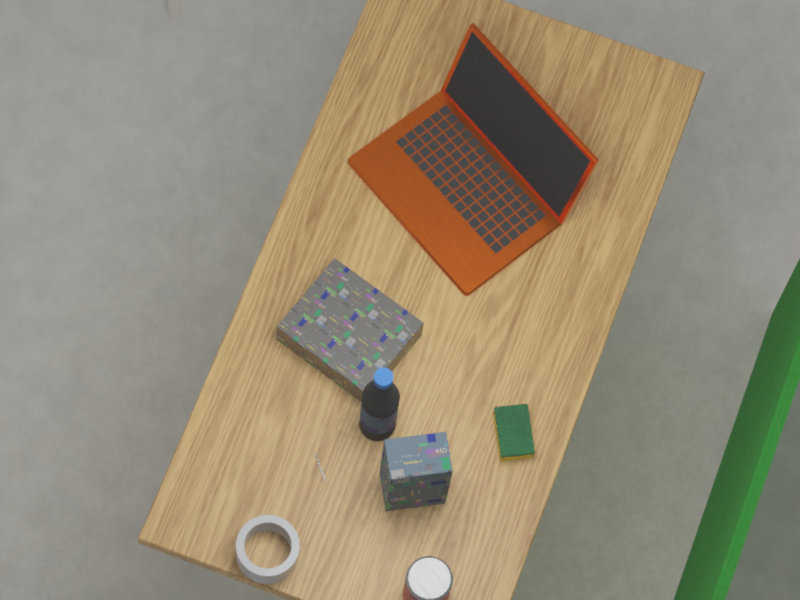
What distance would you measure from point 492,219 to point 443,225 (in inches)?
3.30

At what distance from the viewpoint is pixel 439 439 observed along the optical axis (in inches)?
167.22

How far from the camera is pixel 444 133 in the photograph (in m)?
4.617

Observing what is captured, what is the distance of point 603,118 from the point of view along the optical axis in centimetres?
465.5

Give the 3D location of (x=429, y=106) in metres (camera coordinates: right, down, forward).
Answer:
(0.050, -0.331, 4.634)

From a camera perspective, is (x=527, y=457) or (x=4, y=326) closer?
(x=527, y=457)

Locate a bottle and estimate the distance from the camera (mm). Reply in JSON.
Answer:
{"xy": [379, 406], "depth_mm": 4280}

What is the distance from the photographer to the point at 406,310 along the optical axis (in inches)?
174.97

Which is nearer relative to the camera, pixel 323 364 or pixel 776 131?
pixel 323 364

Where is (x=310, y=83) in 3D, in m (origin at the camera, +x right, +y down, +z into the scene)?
(-0.187, -0.453, 5.665)

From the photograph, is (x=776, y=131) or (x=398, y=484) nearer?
(x=398, y=484)

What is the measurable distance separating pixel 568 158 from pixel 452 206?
0.758ft

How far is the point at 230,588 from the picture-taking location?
17.266 ft

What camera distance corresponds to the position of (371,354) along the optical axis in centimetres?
441.3

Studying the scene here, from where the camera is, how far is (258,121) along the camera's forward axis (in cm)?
562.7

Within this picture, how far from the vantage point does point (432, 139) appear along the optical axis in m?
4.611

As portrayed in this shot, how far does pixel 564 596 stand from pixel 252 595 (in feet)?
1.996

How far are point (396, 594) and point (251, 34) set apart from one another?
5.707 feet
